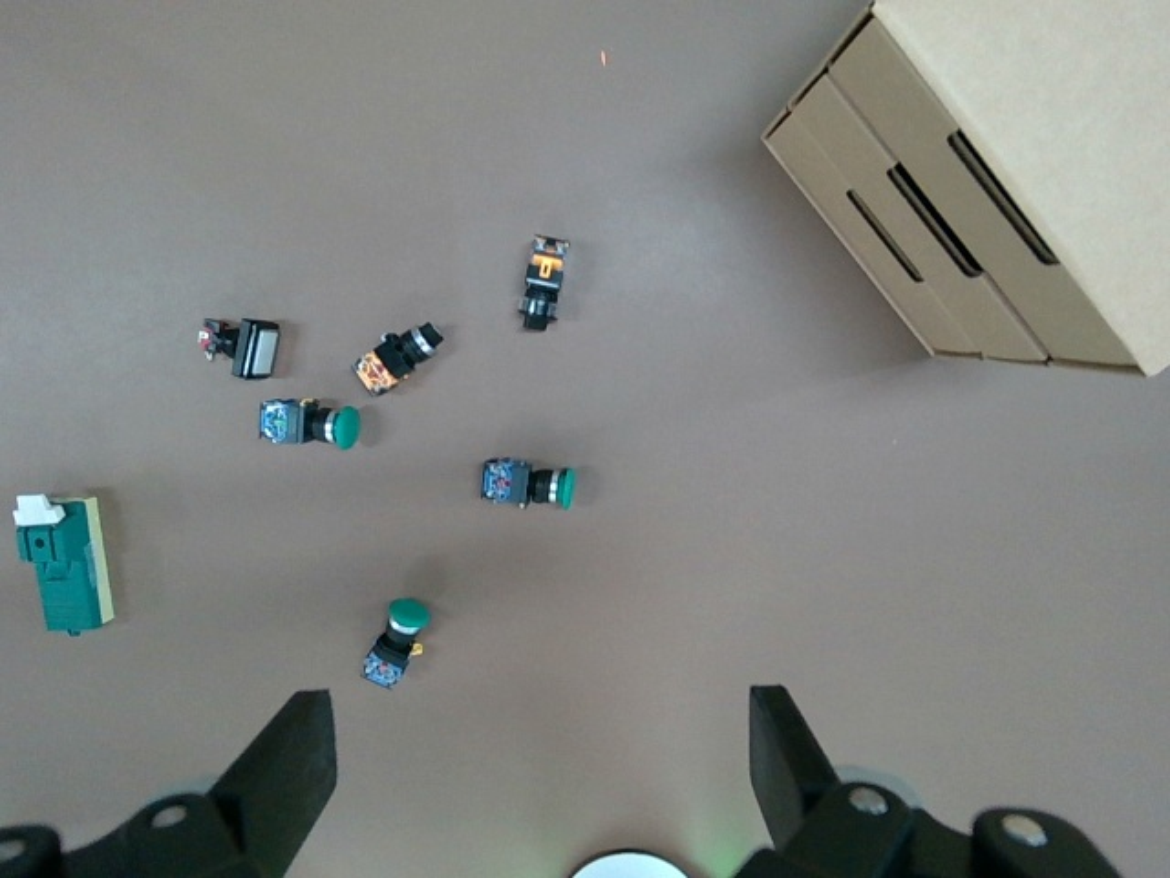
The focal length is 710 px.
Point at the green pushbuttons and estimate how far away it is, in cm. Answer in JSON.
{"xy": [531, 487], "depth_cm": 62.0}
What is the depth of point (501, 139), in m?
0.593
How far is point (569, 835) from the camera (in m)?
0.701
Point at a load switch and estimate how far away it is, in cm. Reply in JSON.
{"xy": [64, 558], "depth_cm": 61.8}
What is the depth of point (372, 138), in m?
0.594
